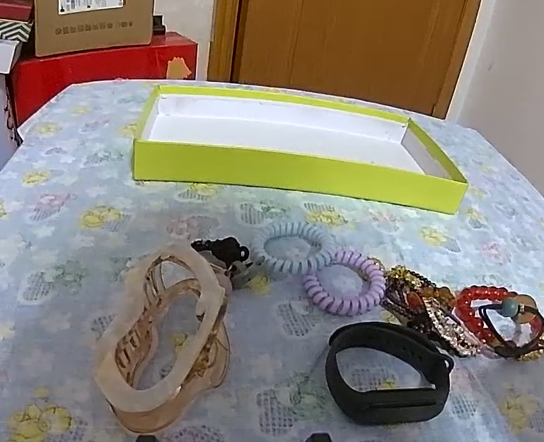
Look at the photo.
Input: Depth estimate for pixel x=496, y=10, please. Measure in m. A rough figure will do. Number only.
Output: 1.32
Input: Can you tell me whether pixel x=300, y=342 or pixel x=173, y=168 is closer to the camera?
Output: pixel x=300, y=342
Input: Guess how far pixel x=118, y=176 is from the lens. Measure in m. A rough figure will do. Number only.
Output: 0.33
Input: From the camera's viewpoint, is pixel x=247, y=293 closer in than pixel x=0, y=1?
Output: yes
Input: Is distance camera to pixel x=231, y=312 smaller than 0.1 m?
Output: no
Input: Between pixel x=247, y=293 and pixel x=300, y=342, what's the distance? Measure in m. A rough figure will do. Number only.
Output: 0.04
